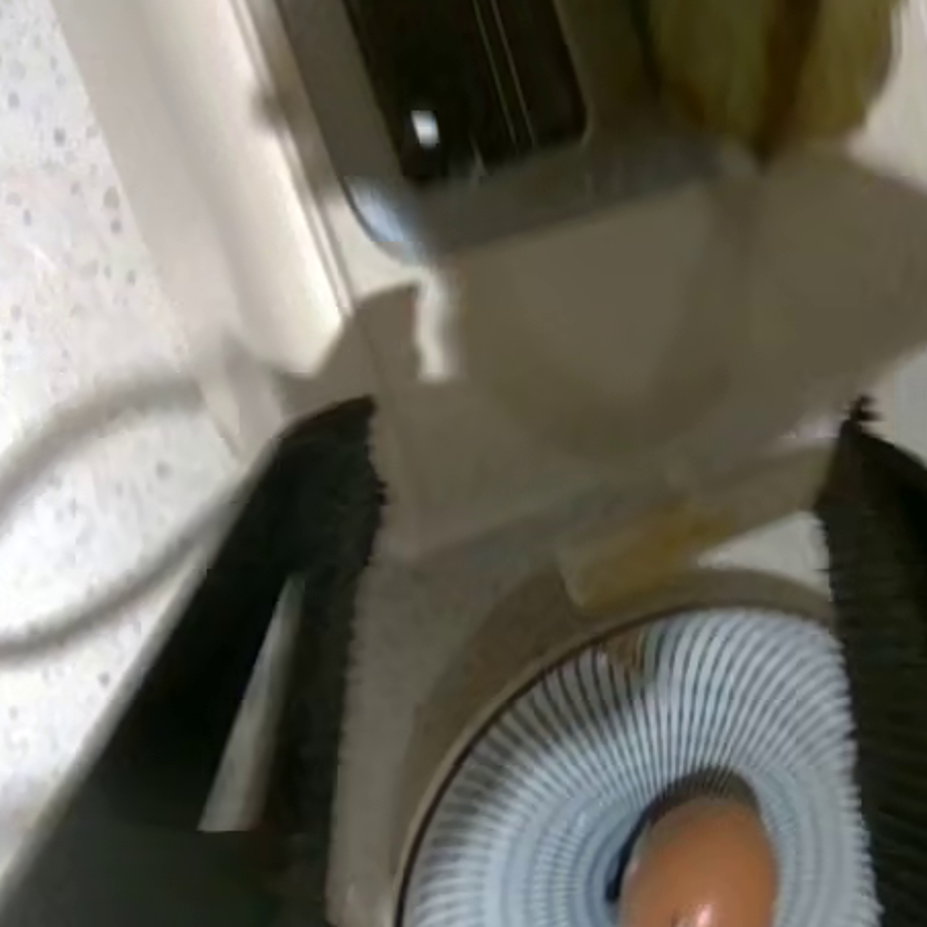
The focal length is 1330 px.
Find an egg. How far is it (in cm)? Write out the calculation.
Pixel: (700, 874)
Endpoints: (619, 900), (774, 900)
Size in pixels = 774 - 619 = 155 px
True size ≈ 4.5 cm
Depth = focal length × true size / size in pixels = 1330 × 4.5 / 155 = 38.6 cm
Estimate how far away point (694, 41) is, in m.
0.19
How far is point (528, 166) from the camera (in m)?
0.19
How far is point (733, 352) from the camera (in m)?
0.20
